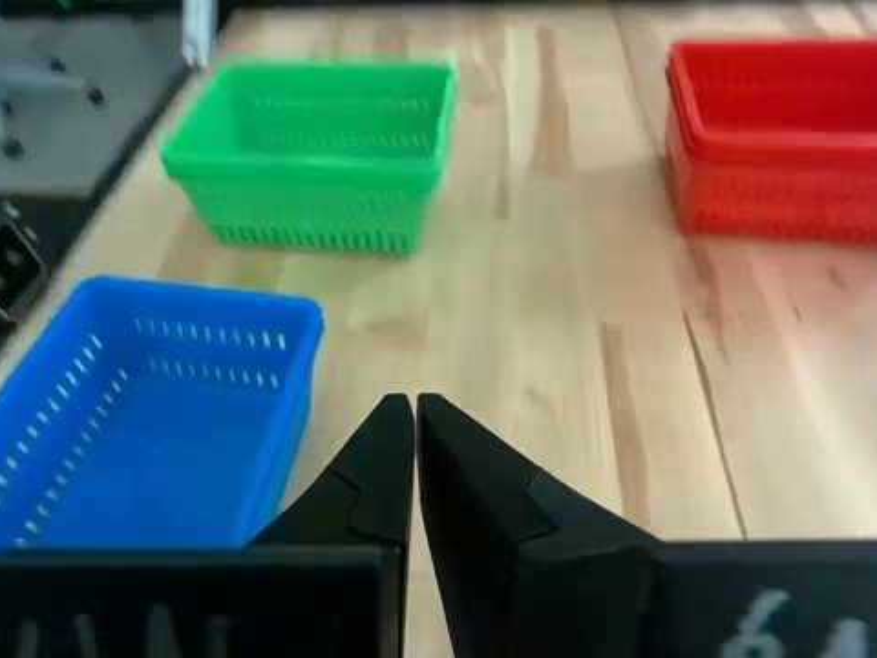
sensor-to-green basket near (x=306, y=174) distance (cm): 30.5
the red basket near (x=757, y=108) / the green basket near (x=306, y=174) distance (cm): 29.1
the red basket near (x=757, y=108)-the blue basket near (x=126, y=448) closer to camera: blue basket
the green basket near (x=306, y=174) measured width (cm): 15.3
